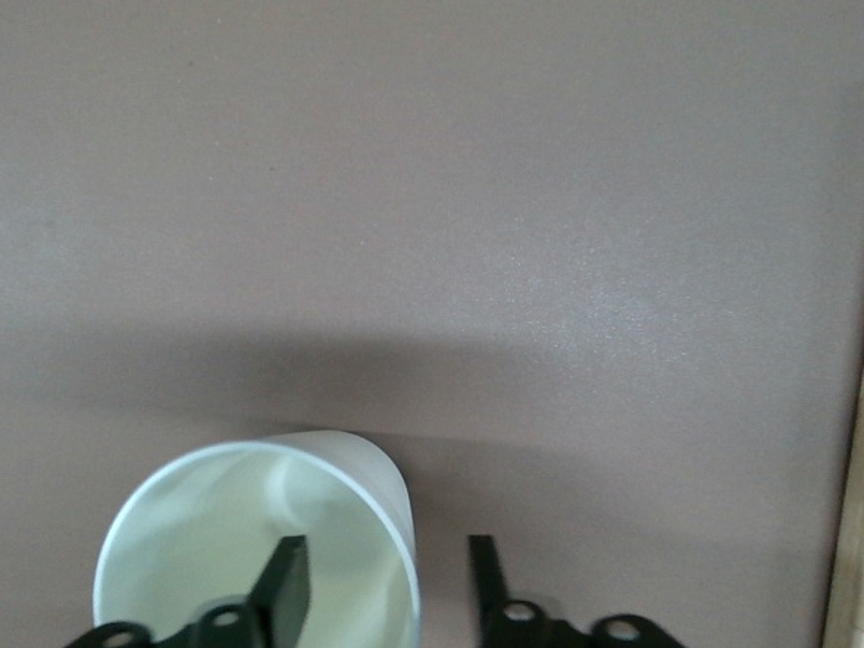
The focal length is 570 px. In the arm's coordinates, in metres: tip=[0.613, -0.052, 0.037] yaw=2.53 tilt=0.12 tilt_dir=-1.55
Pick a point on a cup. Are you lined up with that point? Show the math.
Cup: pixel (190, 542)
Spot straight below the gripper: (400, 521)
Error right in the image ≈ -0.057 m
Error up in the image ≈ 0.005 m (measured in the arm's xy plane; from this camera angle, the point appears below the landing spot)
Image right, in the arm's axes = (cos(yaw), sin(yaw)) = (cos(2.53), sin(2.53)) = (-0.819, 0.574)
Image up, in the arm's axes = (-sin(yaw), cos(yaw)) = (-0.574, -0.819)
Move = error right · image right + error up · image up = -0.057 · (-0.819, 0.574) + 0.005 · (-0.574, -0.819) = (0.044, -0.037) m
Goal = tip + move = (0.613, -0.052) + (0.044, -0.037) = (0.657, -0.089) m
Distance to move = √(0.044² + (-0.037)²) = 0.057 m
Lined up (within 0.02 m)? 0.057 ≥ 0.02, so no
